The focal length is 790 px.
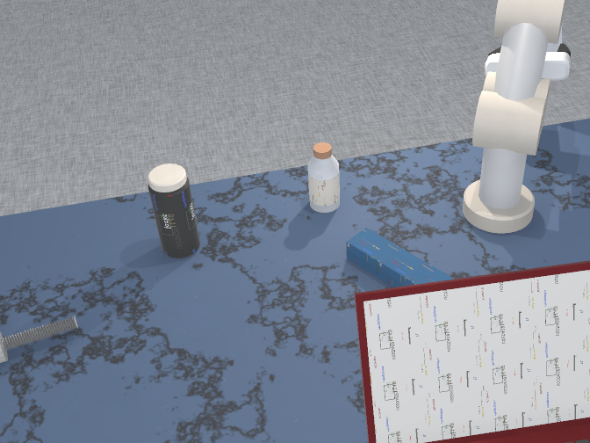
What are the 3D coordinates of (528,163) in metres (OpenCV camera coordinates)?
(0.424, -0.104, 1.426)

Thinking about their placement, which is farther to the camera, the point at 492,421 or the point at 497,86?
the point at 497,86

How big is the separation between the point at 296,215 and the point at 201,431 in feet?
1.47

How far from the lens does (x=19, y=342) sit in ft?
3.71

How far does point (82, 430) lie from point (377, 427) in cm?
38.7

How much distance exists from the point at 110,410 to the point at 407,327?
423mm

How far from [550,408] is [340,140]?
1957mm

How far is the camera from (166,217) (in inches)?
48.17

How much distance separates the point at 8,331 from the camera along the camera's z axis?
118.2 centimetres

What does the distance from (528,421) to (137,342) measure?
0.55 metres

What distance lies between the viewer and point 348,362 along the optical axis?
1097 millimetres

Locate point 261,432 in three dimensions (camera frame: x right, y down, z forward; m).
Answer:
(-0.044, 0.271, 1.018)

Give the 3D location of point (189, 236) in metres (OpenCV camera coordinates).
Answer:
(-0.168, 0.024, 1.259)

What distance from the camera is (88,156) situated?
2.87 metres

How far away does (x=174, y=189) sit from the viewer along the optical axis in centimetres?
119.5

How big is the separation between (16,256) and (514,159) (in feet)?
2.70

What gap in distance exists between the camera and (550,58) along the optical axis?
1.33 meters

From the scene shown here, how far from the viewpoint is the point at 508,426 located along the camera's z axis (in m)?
0.97

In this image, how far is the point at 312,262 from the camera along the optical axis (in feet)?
4.13
